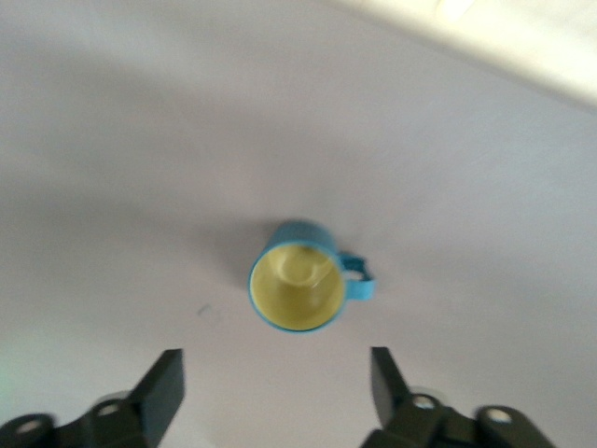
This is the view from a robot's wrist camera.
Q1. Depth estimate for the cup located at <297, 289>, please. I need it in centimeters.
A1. 38.6 cm

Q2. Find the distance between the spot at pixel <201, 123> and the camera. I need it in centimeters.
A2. 36.4 cm

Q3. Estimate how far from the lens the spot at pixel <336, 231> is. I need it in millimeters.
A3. 385 mm

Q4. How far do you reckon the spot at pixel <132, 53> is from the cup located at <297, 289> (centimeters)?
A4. 28.9 cm

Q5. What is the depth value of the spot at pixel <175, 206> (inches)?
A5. 15.2 in

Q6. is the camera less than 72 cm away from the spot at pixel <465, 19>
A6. yes

